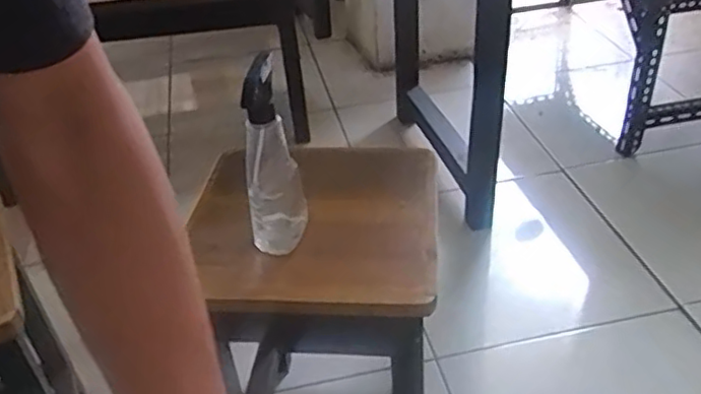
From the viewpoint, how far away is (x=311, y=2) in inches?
92.86

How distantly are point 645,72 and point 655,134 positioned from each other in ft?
0.751

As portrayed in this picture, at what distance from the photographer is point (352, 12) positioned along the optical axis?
2292 mm

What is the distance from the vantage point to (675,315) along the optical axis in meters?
1.251

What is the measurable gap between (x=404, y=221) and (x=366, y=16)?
139.9 centimetres

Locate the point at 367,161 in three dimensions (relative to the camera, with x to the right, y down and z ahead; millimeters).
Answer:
(24, -50, 931)

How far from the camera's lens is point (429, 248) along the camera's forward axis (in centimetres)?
78.0

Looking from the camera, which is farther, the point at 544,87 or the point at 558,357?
the point at 544,87

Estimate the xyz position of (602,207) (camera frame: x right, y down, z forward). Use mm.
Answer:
(571, 24, 1484)

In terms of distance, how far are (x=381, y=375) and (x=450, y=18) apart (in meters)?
1.158

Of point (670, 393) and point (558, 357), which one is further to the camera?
point (558, 357)

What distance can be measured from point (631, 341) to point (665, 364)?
0.078m

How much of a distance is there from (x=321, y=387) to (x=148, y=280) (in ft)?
2.857

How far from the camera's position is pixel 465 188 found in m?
1.466

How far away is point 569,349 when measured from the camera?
1.319 m

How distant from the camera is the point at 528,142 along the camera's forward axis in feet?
5.599

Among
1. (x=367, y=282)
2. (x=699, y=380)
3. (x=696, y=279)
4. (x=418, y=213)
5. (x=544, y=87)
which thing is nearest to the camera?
(x=367, y=282)

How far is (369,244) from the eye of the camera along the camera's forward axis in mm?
800

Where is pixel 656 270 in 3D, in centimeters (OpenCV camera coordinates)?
(61.3, 14.7, 131.3)

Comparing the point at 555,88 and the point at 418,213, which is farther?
the point at 555,88

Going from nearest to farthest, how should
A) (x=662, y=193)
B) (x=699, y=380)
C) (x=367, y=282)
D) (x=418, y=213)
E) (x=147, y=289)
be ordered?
(x=147, y=289) → (x=367, y=282) → (x=418, y=213) → (x=699, y=380) → (x=662, y=193)

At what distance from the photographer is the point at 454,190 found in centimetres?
149.8

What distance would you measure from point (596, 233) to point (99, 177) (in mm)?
1360
